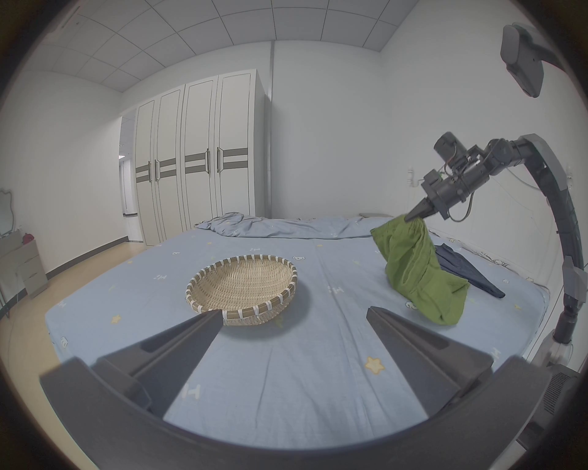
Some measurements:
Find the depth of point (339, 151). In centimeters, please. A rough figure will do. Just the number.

174

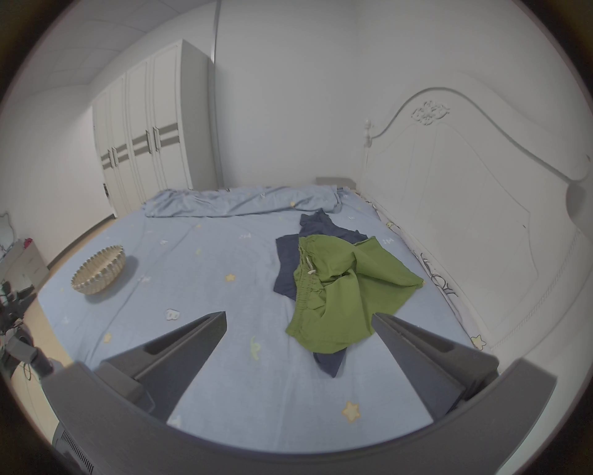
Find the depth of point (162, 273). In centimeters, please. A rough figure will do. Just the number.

43

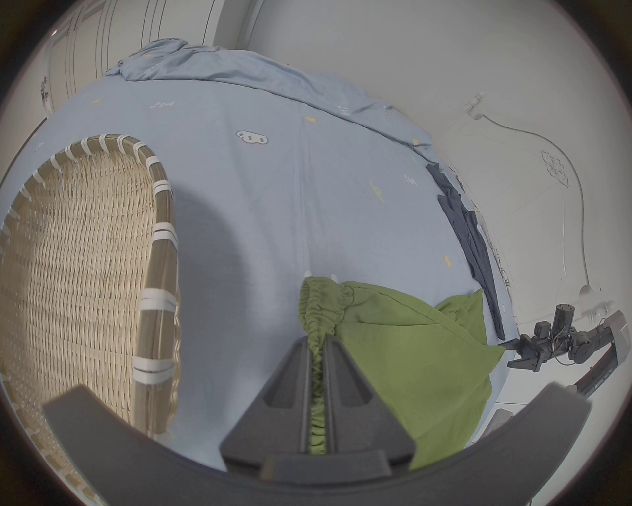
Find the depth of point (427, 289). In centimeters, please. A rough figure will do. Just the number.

25

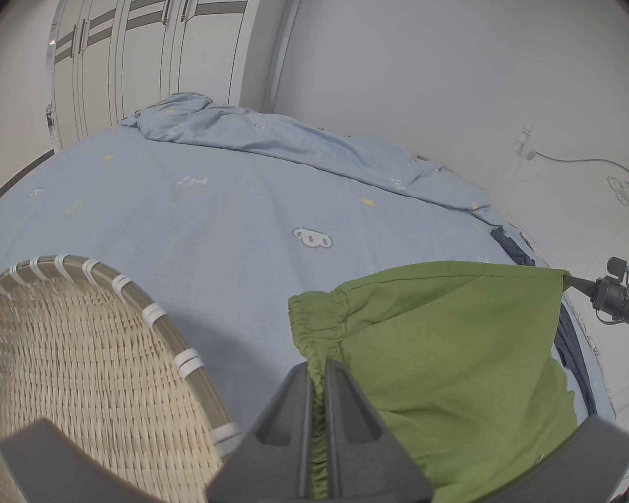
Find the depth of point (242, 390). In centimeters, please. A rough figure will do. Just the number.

11

